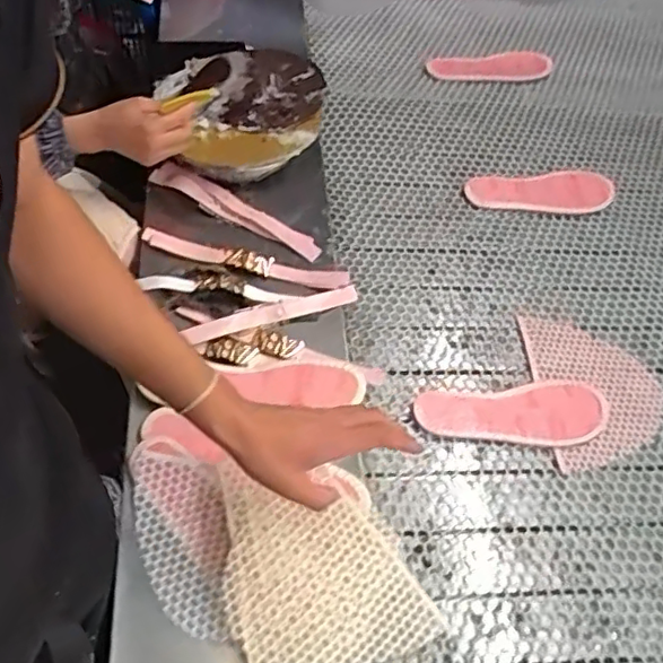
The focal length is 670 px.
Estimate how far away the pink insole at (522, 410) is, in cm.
79.3
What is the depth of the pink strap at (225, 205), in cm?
88.9
